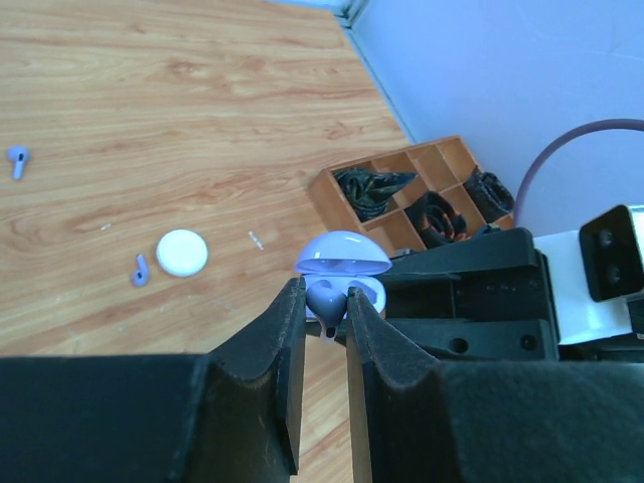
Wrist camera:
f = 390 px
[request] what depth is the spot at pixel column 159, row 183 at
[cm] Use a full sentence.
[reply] Seen from the camera, the spot at pixel column 159, row 183 lies at a depth of 43.1 centimetres.
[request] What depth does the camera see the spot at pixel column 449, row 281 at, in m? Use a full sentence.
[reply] The distance between the lens and the spot at pixel column 449, row 281 is 0.235 metres.
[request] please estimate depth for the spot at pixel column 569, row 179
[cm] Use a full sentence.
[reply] The camera sees the spot at pixel column 569, row 179 at a depth of 62.6 centimetres.
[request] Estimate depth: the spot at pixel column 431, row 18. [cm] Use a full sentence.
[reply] The distance from the camera to the spot at pixel column 431, row 18 is 72.4 centimetres.
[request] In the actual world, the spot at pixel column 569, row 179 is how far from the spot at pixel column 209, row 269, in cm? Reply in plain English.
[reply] Straight-line distance, the spot at pixel column 569, row 179 to the spot at pixel column 209, row 269: 56.9 centimetres.
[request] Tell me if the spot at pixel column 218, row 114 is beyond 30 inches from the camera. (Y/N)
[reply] N
